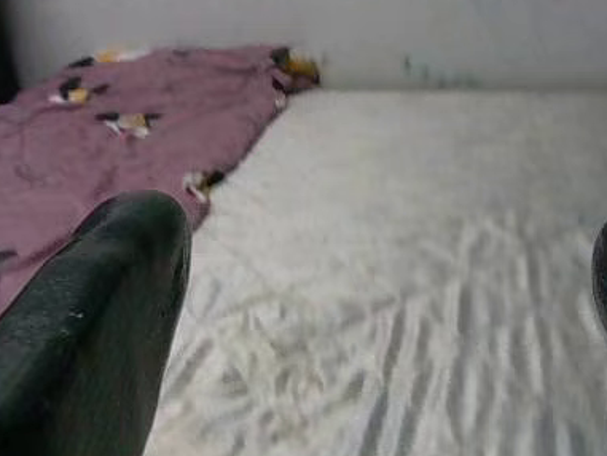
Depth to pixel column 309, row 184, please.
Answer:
39.4 in
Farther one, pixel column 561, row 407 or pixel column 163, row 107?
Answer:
pixel column 163, row 107
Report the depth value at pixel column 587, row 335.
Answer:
24.6 in
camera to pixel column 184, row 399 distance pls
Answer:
24.0 in
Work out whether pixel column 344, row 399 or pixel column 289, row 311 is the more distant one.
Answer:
pixel column 289, row 311
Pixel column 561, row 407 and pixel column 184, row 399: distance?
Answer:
13.2 in
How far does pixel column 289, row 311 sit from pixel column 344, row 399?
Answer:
5.9 in
